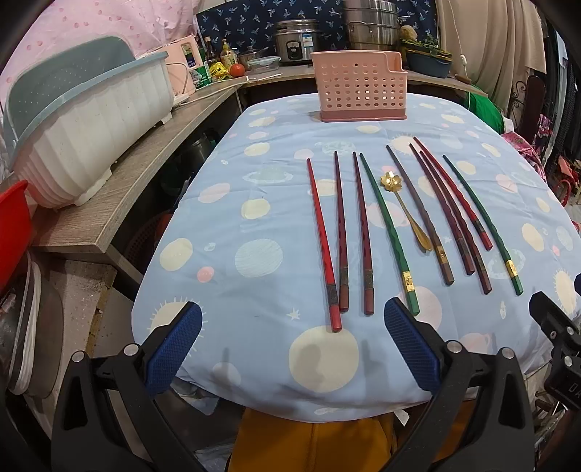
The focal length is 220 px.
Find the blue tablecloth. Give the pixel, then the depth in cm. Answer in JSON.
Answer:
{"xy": [254, 254], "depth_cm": 22.0}

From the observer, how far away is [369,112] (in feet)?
1.23

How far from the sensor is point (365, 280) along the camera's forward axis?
0.18 metres

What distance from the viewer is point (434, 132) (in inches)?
12.82

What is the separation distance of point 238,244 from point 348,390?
17.4cm

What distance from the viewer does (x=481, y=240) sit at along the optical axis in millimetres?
177

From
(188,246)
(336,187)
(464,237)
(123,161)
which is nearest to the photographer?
(464,237)

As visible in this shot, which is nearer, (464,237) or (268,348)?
(268,348)

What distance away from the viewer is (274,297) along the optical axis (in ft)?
0.61

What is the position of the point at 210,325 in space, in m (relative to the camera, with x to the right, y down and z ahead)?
(-0.071, 0.079, 0.176)

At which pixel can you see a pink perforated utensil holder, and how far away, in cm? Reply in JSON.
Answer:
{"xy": [361, 90], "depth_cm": 34.2}

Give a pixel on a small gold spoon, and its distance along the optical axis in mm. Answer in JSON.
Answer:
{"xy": [403, 207], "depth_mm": 226}

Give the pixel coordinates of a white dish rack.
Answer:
[87, 119]

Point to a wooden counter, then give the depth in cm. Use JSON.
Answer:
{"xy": [120, 188], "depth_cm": 24.2}

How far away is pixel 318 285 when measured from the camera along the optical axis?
186 millimetres

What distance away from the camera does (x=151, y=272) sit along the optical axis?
0.23 m

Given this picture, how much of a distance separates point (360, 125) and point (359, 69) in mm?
112

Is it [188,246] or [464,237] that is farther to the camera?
[188,246]

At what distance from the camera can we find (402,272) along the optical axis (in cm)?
17.7

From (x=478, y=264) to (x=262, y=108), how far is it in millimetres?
587

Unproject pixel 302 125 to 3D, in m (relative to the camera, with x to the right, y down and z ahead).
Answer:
(0.022, -0.219, 0.405)

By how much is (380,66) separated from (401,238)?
0.33 metres
